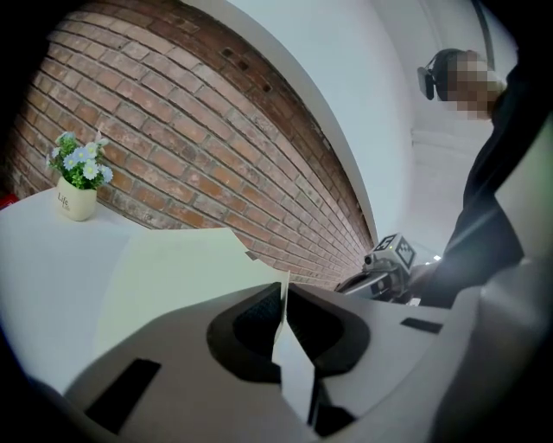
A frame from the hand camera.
> In this picture, how far from the camera is the brick wall located at <217, 148>? Give it in millimetres.
365 mm.
> How far is the spot at <181, 182> from where the picture was taken? Give it in millimetres.
344 mm.
> Estimate depth: the spot at <352, 252>. Give it in millimetres.
1317 mm.
> How far does the spot at <324, 188> lie from the point of view of this shot? Give it in millimetres.
691 mm.
> The spot at <276, 182> or the spot at <248, 125>, farther from camera?
The spot at <276, 182>.
